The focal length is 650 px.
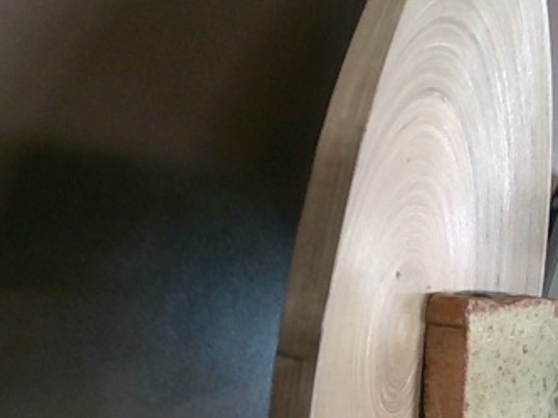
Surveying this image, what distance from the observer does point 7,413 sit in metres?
0.15

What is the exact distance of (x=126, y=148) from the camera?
0.17 metres

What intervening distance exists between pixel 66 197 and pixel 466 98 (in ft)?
0.52

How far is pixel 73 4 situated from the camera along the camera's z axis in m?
0.15

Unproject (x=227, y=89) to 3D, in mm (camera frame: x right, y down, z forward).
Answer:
(-15, -34, 198)

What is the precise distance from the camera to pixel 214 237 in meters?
0.21

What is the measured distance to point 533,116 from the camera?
12.13 inches

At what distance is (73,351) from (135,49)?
0.08 meters

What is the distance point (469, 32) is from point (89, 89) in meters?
0.14

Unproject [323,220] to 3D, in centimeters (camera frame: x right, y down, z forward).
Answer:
(0.9, 0.3, 12.7)

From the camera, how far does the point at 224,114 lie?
0.20 metres

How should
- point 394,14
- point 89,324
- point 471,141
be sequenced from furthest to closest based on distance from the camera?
point 471,141 > point 89,324 > point 394,14

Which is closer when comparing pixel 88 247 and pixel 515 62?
pixel 88 247

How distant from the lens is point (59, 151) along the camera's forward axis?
153mm

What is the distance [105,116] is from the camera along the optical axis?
0.16 m

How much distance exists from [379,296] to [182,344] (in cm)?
6.6

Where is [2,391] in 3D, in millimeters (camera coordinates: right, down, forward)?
(-64, 43, 152)

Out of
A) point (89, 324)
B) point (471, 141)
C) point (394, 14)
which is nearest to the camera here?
point (394, 14)

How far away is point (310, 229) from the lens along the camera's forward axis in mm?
127

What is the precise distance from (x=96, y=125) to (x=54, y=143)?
0.01 metres

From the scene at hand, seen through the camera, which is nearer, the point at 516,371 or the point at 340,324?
the point at 340,324

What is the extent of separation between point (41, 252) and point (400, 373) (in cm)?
13.9

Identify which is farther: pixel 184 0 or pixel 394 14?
pixel 184 0
